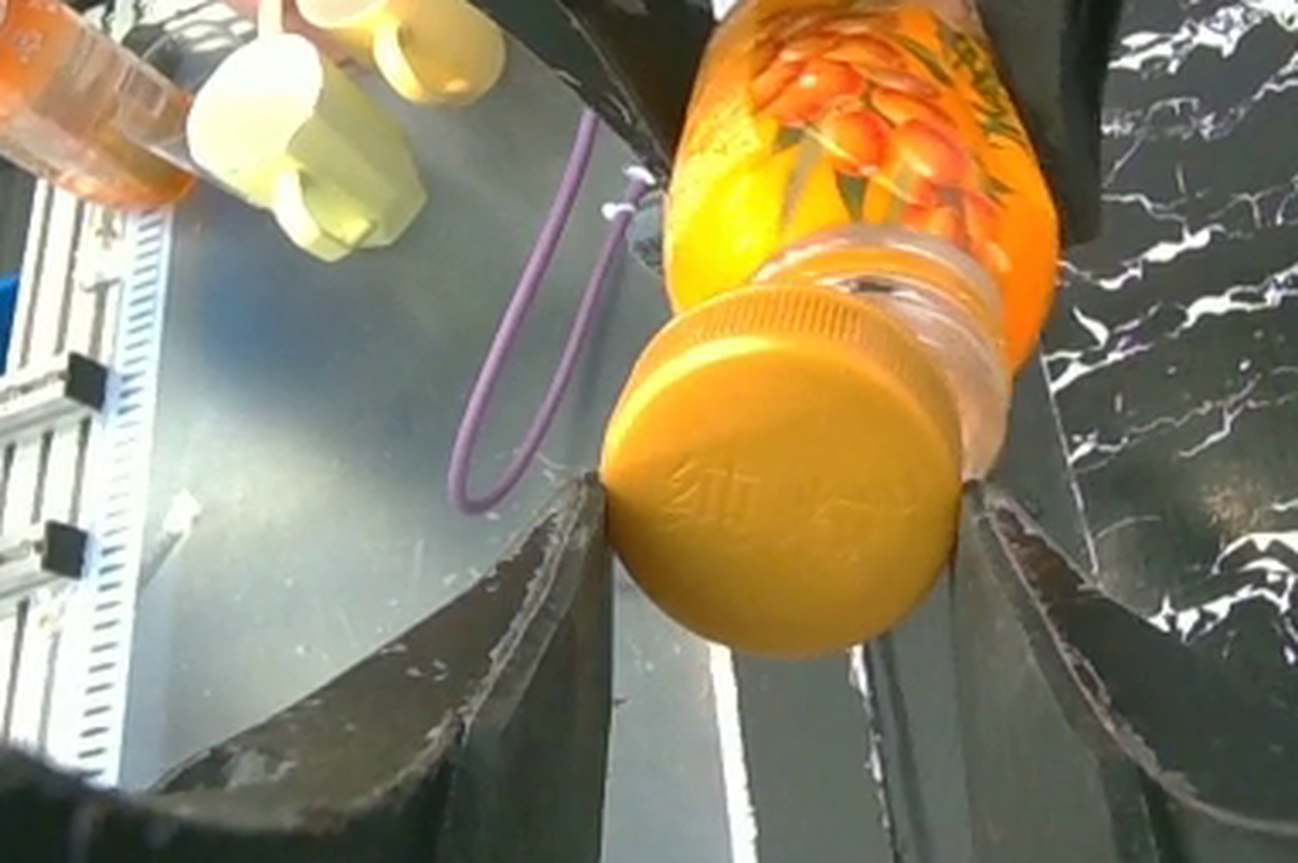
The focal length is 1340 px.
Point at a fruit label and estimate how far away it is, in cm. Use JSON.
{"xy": [851, 103], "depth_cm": 19.6}
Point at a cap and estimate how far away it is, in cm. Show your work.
Pixel: (783, 439)
Opposite edges: (781, 287), (781, 654)
Span in pixels = 654 - 287 = 367 px
Real span ≈ 3.9 cm
Depth = focal length * real span / span in pixels = 1340 * 3.9 / 367 = 14.2 cm
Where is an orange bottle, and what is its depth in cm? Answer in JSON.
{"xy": [5, 66], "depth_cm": 73.2}
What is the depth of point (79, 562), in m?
0.747
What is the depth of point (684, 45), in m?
0.268
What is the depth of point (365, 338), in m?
0.742
